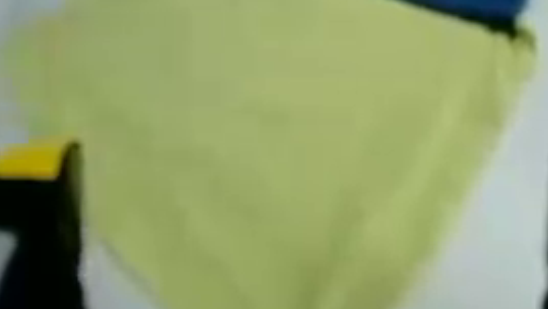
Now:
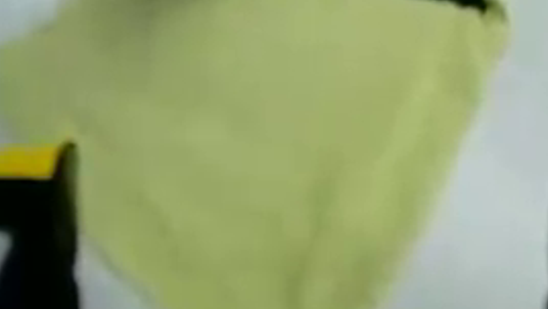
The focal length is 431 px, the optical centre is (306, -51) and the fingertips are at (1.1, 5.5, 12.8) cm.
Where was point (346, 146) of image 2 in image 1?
[367, 163]
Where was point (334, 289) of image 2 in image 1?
[346, 301]
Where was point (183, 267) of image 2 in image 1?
[192, 267]
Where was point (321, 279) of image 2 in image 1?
[333, 291]
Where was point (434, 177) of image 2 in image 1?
[453, 201]
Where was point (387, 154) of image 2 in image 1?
[408, 175]
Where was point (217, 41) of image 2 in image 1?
[237, 42]
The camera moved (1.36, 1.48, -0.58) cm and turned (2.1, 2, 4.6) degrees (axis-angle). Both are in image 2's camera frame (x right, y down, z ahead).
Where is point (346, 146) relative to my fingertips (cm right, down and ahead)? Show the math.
In image 1: (367, 163)
Lens distortion: too large to triangulate
Depth ≈ 19.9 cm
Right of the camera ≈ 2.0 cm
Down from the camera ≈ 9.8 cm
From the fingertips = (right, down, depth) - fingertips = (2.0, 9.8, 19.9) - (1.1, 5.5, 12.8) = (0.9, 4.3, 7.1) cm
Would closing now pinch that exact spot? no
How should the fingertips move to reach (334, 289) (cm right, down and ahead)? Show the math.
In image 1: (346, 301)
Lens distortion: too large to triangulate
Depth ≈ 14.2 cm
Right of the camera ≈ 1.2 cm
Down from the camera ≈ 14.6 cm
From the fingertips = (right, down, depth) - fingertips = (1.2, 14.6, 14.2) - (1.1, 5.5, 12.8) = (0.1, 9.1, 1.4) cm
Would closing now pinch that exact spot? no
